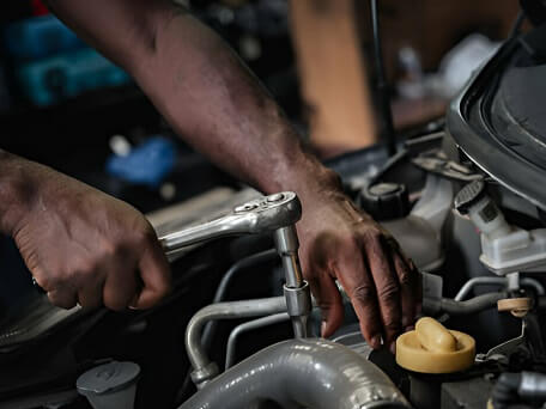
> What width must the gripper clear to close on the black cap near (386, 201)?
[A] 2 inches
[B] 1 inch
[A] 2 inches
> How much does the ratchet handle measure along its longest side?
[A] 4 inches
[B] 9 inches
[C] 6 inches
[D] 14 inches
[B] 9 inches
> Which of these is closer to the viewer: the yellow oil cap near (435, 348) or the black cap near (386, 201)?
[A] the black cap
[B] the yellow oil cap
[B] the yellow oil cap
